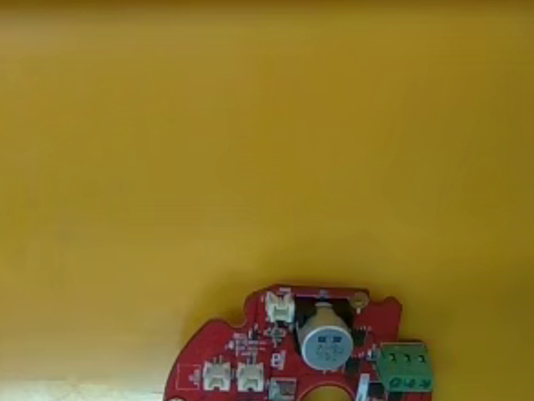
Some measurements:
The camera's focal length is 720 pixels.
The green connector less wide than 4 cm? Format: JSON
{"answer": true}
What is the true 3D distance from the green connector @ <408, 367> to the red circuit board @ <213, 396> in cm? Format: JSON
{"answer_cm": 6.4}
